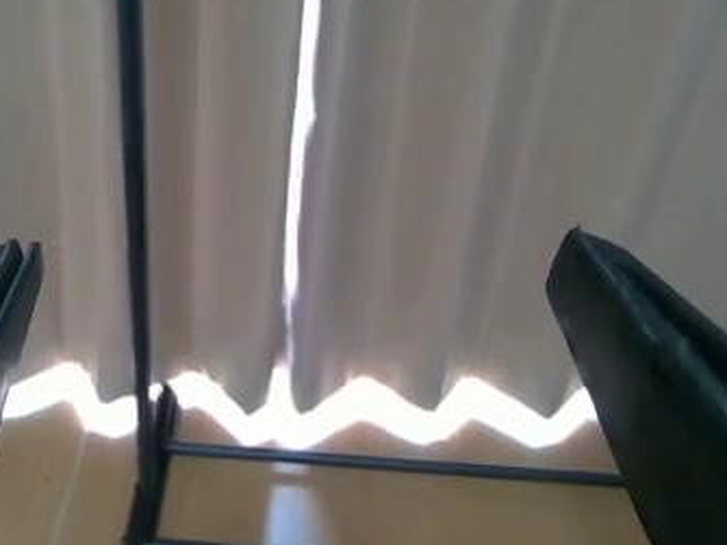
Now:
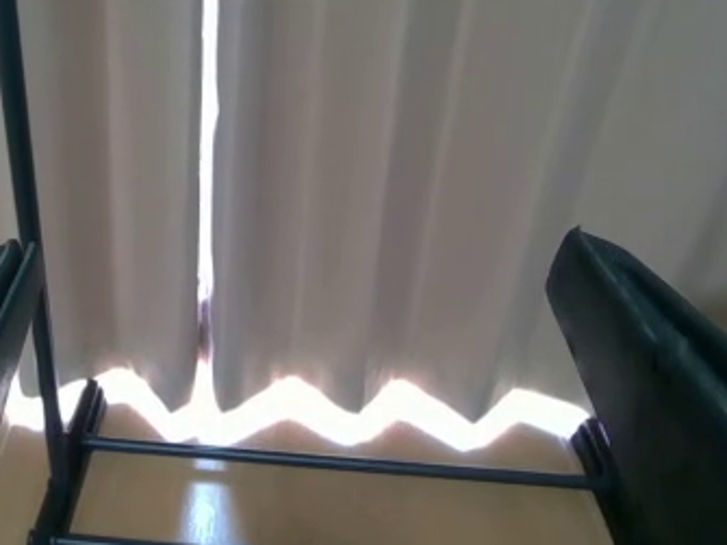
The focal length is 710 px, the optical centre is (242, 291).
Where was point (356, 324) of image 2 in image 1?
[437, 325]
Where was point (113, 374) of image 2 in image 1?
[185, 378]
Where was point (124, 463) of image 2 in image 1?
[205, 467]
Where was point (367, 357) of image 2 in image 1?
[447, 355]
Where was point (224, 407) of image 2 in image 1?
[301, 409]
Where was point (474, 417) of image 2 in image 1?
[547, 413]
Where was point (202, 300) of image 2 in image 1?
[285, 303]
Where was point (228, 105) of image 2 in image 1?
[327, 106]
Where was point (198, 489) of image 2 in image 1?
[278, 493]
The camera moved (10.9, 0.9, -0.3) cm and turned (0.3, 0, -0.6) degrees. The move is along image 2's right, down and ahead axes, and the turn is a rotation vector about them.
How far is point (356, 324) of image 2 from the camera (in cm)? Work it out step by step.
Same point in image 1: (437, 325)
Lens distortion: small
Without the rotation = (437, 325) rotated by (-0.3, 0, 0.6) degrees = (437, 331)
Disparity in x = 437 - 356 = 81 px
Pixels from centre = 437 - 242 = 195 px
Depth = (focal length * move right - pixels from centre * move ahead) / disparity = (710 * 10.9 - 195 * (-0.3)) / 81 = (7739 - (-58.5)) / 81 = 7797.5 / 81 = 96.3 cm
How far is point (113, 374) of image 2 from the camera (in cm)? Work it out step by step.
Same point in image 1: (185, 378)
Lens distortion: small
Without the rotation = (185, 378) rotated by (-0.3, 0, 0.6) degrees = (184, 381)
Disparity in x = 184 - 113 = 71 px
Pixels from centre = 184 - 242 = -58 px
Depth = (focal length * move right - pixels from centre * move ahead) / disparity = (710 * 10.9 - (-58) * (-0.3)) / 71 = (7739 - 17.4) / 71 = 7721.6 / 71 = 108.8 cm
